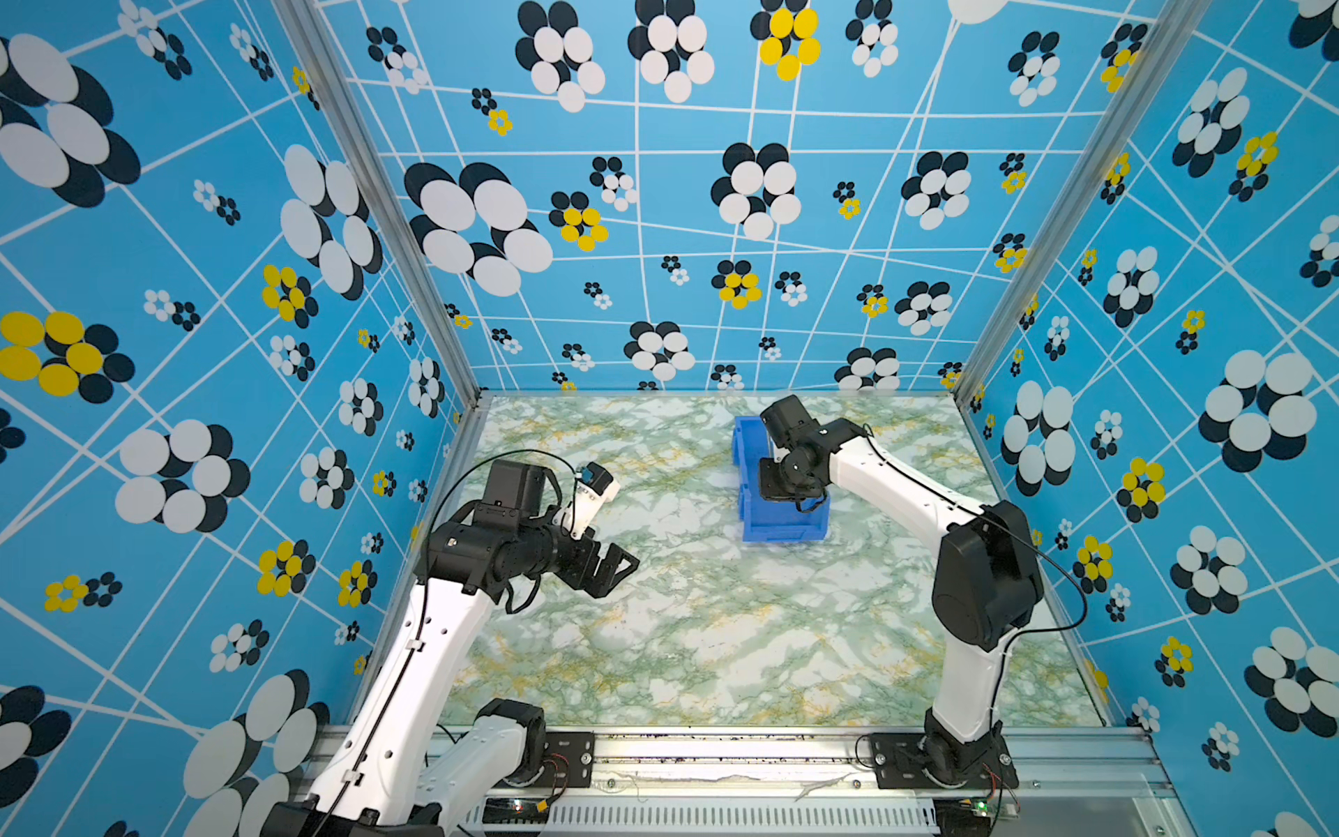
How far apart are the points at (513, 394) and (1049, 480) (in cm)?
115.7
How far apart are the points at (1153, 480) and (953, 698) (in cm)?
46.8
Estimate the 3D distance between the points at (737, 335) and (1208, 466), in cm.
78.6
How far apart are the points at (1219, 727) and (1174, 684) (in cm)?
6.5
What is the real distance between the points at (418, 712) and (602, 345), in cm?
87.4
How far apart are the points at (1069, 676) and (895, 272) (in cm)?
76.1
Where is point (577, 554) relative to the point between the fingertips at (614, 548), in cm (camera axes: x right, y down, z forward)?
-3.3, -1.3, -9.8
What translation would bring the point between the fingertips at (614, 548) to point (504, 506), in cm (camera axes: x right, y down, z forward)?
-9.2, -8.4, -18.2
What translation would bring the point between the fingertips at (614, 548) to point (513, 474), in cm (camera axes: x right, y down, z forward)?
-8.4, -11.7, -17.7
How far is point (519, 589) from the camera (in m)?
0.93
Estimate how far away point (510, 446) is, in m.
1.14
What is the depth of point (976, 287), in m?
1.03
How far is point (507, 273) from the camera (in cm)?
102.2
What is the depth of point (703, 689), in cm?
81.7
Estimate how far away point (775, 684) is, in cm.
81.9
